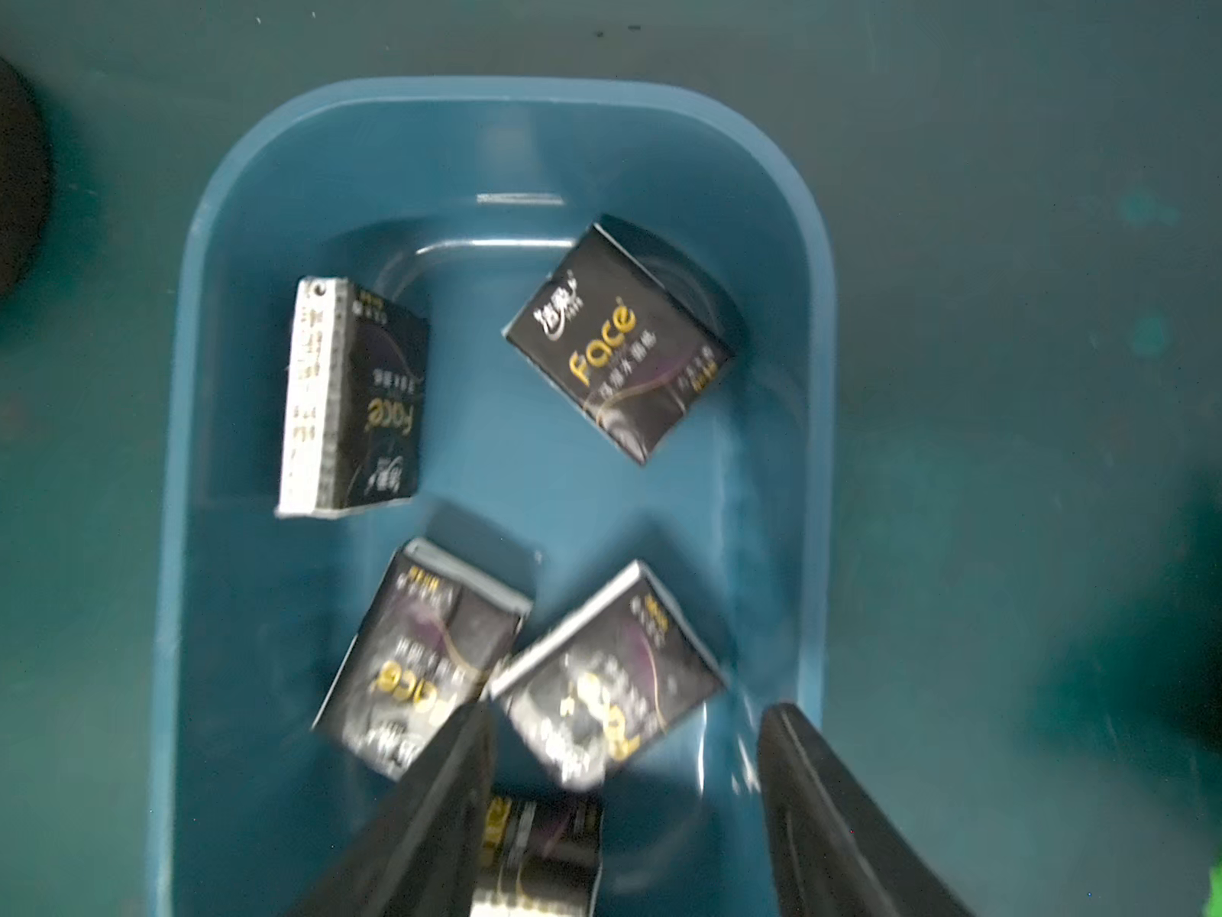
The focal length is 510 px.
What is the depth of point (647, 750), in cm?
16.7
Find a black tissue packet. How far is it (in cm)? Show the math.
Location: (605, 332)
Opposite edges: (550, 278), (688, 411)
Apparent size = sqrt((688 - 550)**2 + (411 - 278)**2) = 192 px
Real size ~ 6.2 cm
Distance from the camera = focal length * real size / apparent size = 510 * 6.2 / 192 = 16.5 cm
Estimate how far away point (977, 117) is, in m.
0.20
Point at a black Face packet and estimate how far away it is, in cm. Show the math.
Location: (441, 625)
Opposite edges: (359, 631), (476, 697)
Apparent size = sqrt((476 - 359)**2 + (697 - 631)**2) = 134 px
Real size ~ 4.4 cm
Distance from the camera = focal length * real size / apparent size = 510 * 4.4 / 134 = 16.7 cm
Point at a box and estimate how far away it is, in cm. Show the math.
Location: (360, 341)
Opposite edges: (287, 395), (422, 407)
Apparent size = sqrt((422 - 287)**2 + (407 - 395)**2) = 136 px
Real size ~ 4.5 cm
Distance from the camera = focal length * real size / apparent size = 510 * 4.5 / 136 = 16.9 cm
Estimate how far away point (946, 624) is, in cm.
19.0
